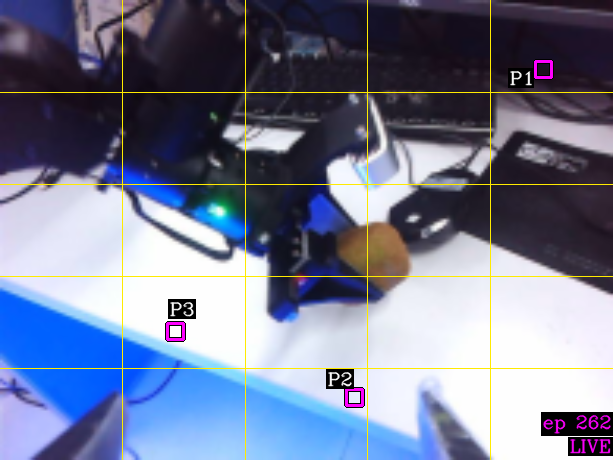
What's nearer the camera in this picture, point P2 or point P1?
point P2

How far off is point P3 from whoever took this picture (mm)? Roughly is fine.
382 millimeters

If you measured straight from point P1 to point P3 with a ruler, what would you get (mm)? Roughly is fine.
613 millimeters

